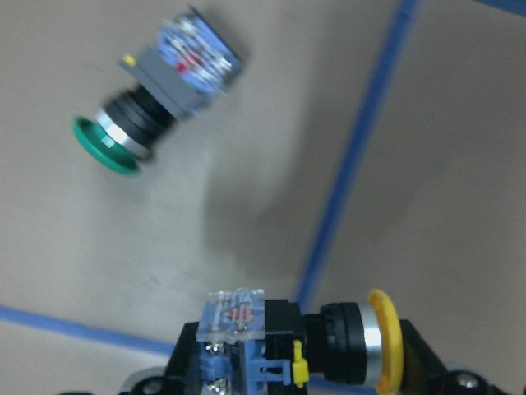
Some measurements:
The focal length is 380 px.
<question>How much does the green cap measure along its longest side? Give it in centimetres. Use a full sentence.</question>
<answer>At full length, the green cap measures close to 4cm.</answer>
